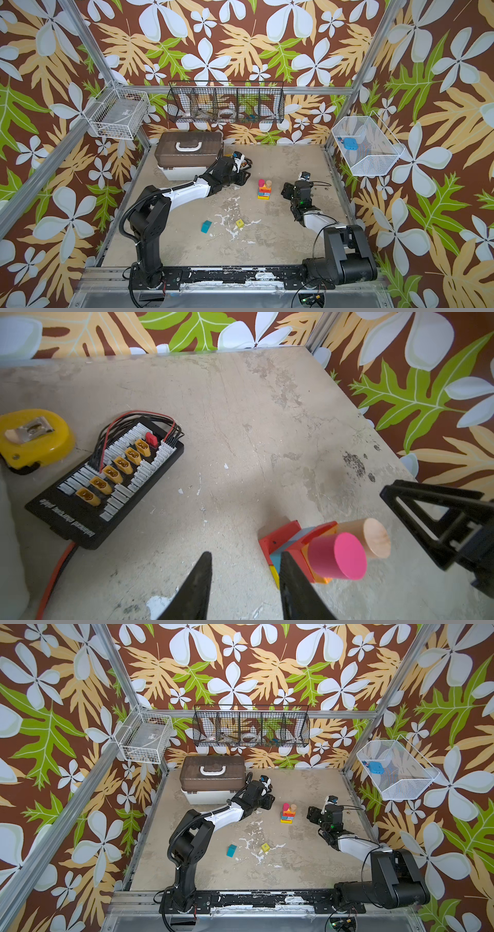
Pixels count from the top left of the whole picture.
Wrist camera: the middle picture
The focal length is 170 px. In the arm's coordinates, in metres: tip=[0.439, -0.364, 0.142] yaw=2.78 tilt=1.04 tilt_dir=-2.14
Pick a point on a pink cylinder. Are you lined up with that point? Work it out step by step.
Pink cylinder: at (337, 556)
Where the gripper would land if lowered vertically: (208, 570)
Offset right in the picture ≈ 0.073 m
Offset up in the picture ≈ 0.005 m
Picture right, in the arm's axes = (cos(yaw), sin(yaw)) = (cos(2.78), sin(2.78)) = (-0.935, 0.354)
Picture up, in the arm's axes = (-sin(yaw), cos(yaw)) = (-0.354, -0.935)
Move = offset right × picture right + offset up × picture up = 0.073 × (-0.935, 0.354) + 0.005 × (-0.354, -0.935) = (-0.070, 0.021) m
Target = tip + move = (0.439, -0.364) + (-0.070, 0.021) = (0.369, -0.343) m
Distance to move = √((-0.070)² + 0.021²) = 0.073 m
Lined up (within 0.02 m)? 0.073 ≥ 0.02, so no
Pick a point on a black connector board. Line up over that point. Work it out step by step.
Black connector board: at (106, 483)
Where the gripper would land if lowered vertically: (208, 570)
Offset right in the picture ≈ -0.119 m
Offset up in the picture ≈ 0.077 m
Picture right, in the arm's axes = (cos(yaw), sin(yaw)) = (cos(2.78), sin(2.78)) = (-0.935, 0.354)
Picture up, in the arm's axes = (-sin(yaw), cos(yaw)) = (-0.354, -0.935)
Move = offset right × picture right + offset up × picture up = -0.119 × (-0.935, 0.354) + 0.077 × (-0.354, -0.935) = (0.084, -0.114) m
Target = tip + move = (0.439, -0.364) + (0.084, -0.114) = (0.523, -0.478) m
Distance to move = √(0.084² + (-0.114)²) = 0.142 m
Lined up before the move (within 0.02 m)? 0.142 ≥ 0.02, so no
